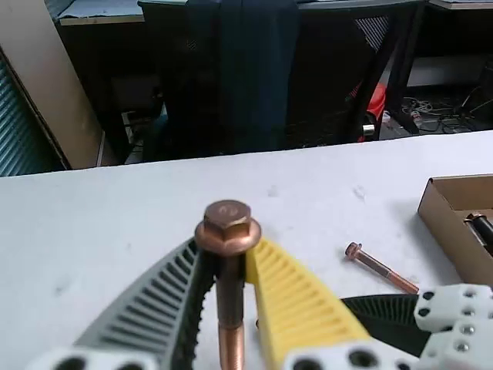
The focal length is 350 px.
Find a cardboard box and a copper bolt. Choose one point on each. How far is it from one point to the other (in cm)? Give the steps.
Cardboard box: pixel (451, 190), depth ~ 39.0 cm
Copper bolt: pixel (353, 250), depth ~ 34.6 cm
Offset in the image plane ~ 13.6 cm
Depth offset = 39.0 - 34.6 = 4.4 cm
Total distance = sqrt(offset in the image plane**2 + depth offset**2) = sqrt(13.6**2 + 4.4**2) = 14.3 cm
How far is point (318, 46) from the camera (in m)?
0.613
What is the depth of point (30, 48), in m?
0.870
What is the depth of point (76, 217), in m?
0.433
